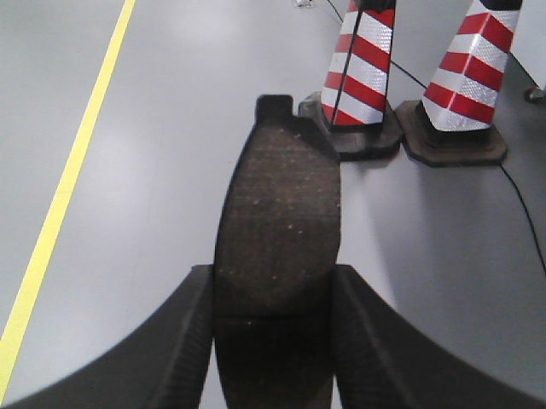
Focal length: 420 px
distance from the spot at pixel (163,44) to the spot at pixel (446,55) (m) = 1.3
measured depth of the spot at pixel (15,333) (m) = 1.1
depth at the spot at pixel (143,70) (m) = 1.9
